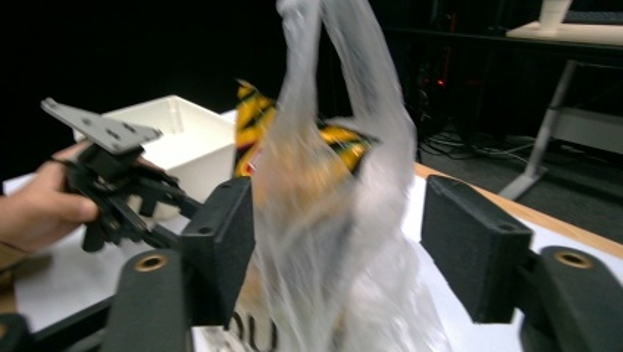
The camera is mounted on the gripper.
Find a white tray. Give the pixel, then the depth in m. (199, 140), 0.637 m
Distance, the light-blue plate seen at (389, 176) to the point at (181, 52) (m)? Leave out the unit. can't see any light-blue plate
